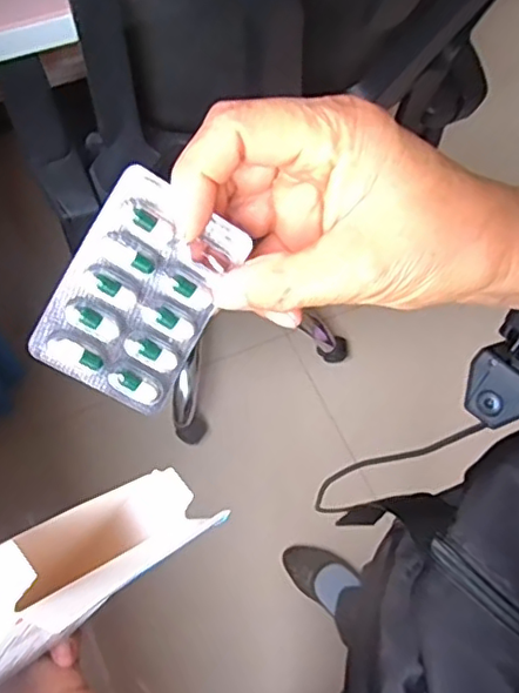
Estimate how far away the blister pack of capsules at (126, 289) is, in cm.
24.5
